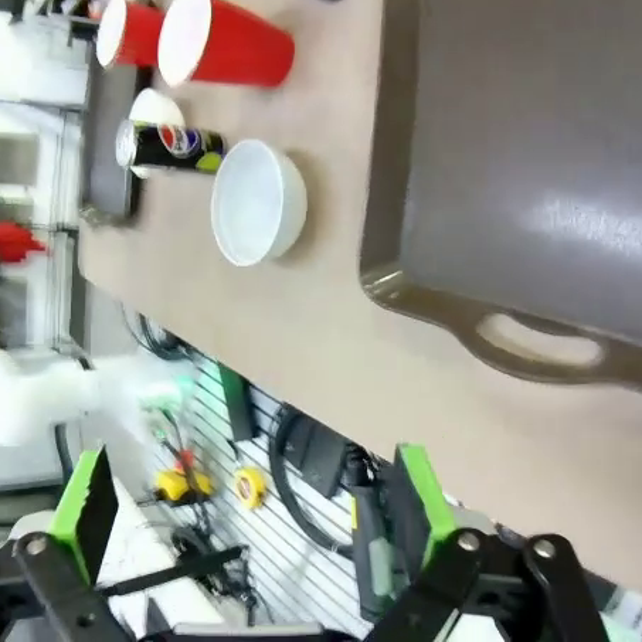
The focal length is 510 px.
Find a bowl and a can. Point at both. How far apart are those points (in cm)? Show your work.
Bowl: pixel (258, 209), depth ~ 50.8 cm
Can: pixel (170, 146), depth ~ 52.5 cm
Difference in the image plane ~ 11.8 cm
Depth difference = 52.5 - 50.8 = 1.7 cm
Straight-line distance = sqrt(difference in the image plane**2 + depth difference**2) = sqrt(11.8**2 + 1.7**2) = 11.9 cm
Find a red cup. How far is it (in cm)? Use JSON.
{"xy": [214, 40], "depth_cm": 40.1}
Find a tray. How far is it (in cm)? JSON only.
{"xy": [529, 199], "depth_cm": 27.6}
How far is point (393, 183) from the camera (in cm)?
35.6
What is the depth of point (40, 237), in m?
3.864
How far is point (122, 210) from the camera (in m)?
0.781
